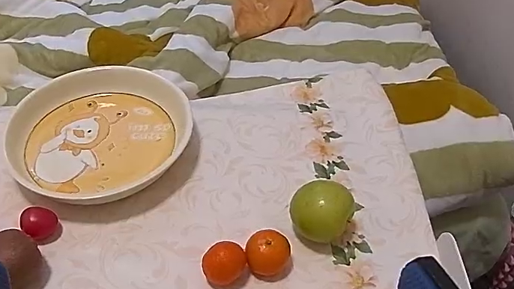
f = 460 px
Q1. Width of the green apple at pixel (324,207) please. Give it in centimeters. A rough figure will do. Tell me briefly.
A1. The green apple at pixel (324,207) is roughly 5 centimeters across.

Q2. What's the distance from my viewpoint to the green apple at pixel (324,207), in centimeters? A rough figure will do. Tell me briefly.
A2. Along the camera's viewing axis, the green apple at pixel (324,207) is 36 centimeters out.

